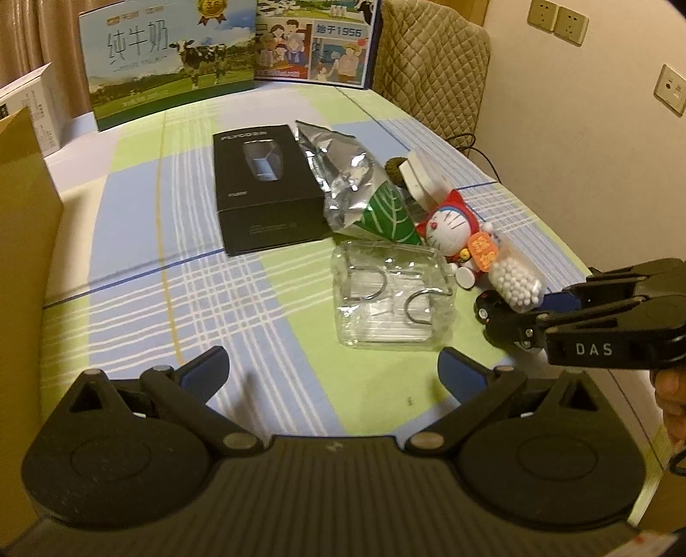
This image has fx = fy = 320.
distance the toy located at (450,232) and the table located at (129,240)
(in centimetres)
26.7 centimeters
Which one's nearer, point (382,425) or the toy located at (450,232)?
point (382,425)
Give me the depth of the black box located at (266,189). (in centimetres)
22.6 centimeters
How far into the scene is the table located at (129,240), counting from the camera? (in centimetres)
23.7 centimeters
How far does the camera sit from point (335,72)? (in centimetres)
49.0 centimeters
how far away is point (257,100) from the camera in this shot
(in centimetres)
43.9 centimeters
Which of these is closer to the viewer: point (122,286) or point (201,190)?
point (122,286)
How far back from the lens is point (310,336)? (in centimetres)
20.3 centimeters
